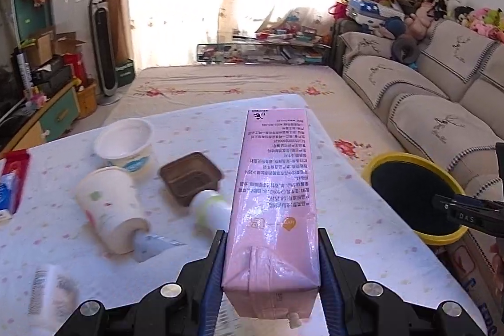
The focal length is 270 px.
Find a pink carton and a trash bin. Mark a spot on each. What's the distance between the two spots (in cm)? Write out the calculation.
Pink carton: pixel (270, 274), depth: about 10.0 cm
Trash bin: pixel (406, 179), depth: about 56.4 cm
Difference in the image plane: about 31.5 cm
Depth difference = 56.4 - 10.0 = 46.4 cm
Total distance = sqrt(difference in the image plane^2 + depth difference^2) = sqrt(31.5^2 + 46.4^2) = 56.1 cm
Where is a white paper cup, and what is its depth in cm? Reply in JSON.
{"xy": [105, 194], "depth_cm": 26.6}
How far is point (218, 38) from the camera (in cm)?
254.0
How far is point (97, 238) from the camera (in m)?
0.28
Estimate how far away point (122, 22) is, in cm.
212.8
